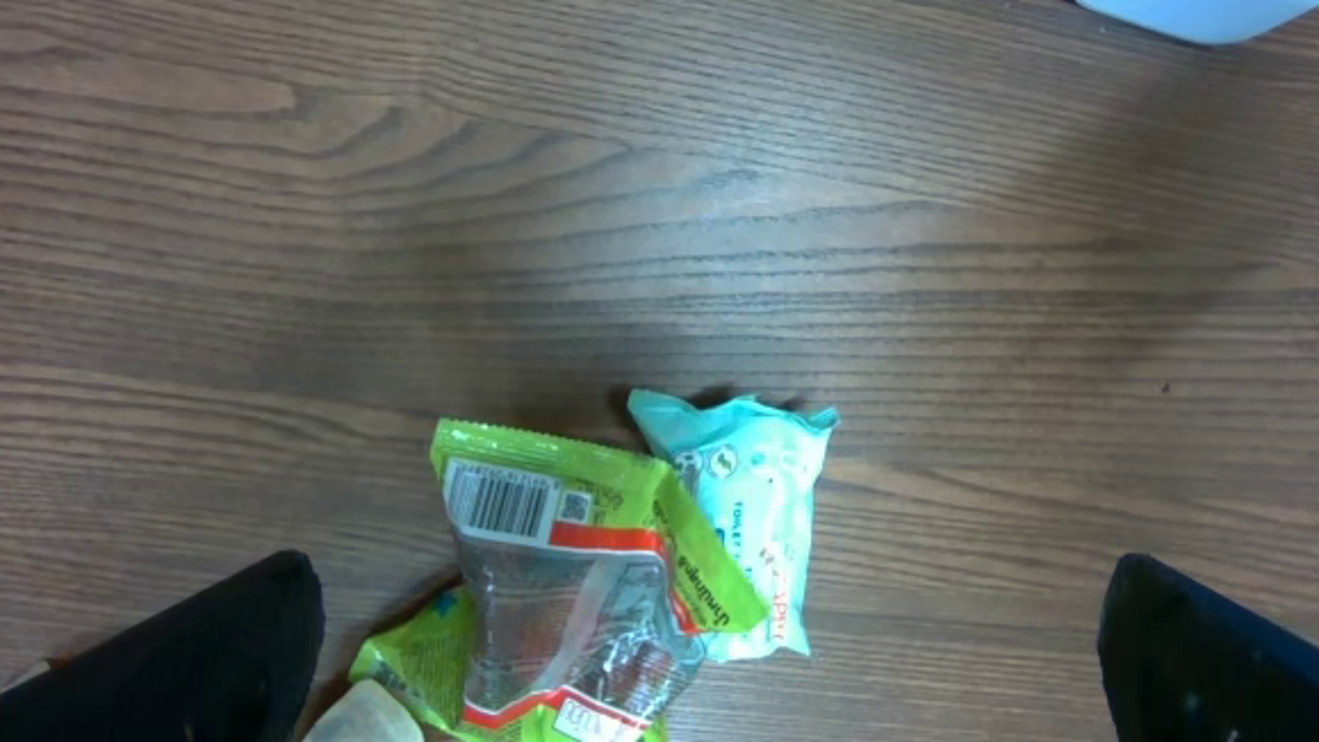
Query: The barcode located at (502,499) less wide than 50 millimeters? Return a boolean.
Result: true
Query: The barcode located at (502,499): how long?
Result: I'd guess 35 millimeters.
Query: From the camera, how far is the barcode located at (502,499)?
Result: The depth is 245 millimeters.
